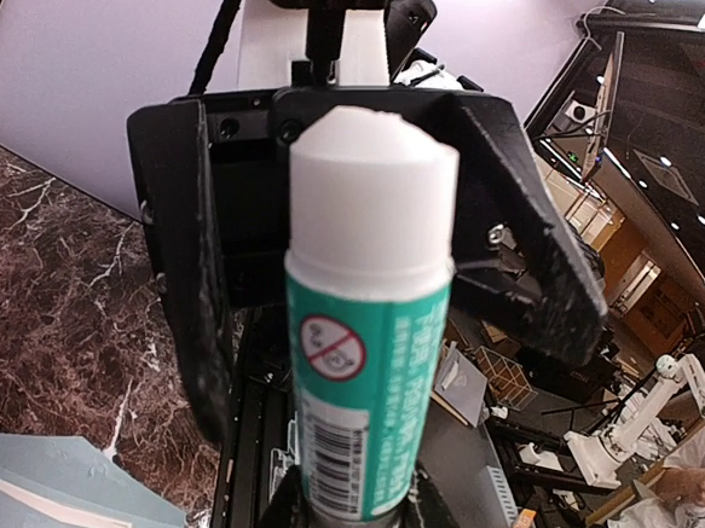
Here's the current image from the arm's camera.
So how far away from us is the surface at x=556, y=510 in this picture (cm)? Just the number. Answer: 67.0
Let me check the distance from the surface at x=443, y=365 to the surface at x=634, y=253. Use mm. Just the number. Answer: 5022
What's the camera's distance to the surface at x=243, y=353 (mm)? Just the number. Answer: 550
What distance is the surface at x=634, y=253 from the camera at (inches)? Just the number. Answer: 176.4
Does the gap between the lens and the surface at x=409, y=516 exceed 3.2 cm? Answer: Yes.
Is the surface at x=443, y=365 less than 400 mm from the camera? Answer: No.
